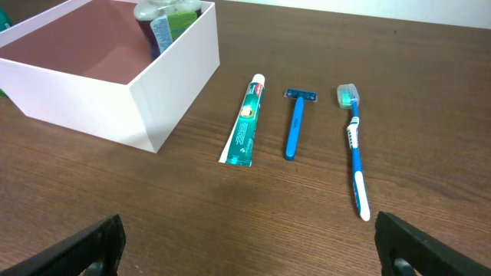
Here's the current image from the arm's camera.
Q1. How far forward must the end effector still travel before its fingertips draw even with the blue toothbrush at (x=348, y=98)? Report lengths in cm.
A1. 24.5 cm

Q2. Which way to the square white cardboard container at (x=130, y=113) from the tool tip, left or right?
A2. Left

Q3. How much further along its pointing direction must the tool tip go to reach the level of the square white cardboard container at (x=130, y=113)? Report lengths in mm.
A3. 148 mm

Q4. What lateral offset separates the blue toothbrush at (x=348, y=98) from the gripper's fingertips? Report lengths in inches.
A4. Right: 5.3 in

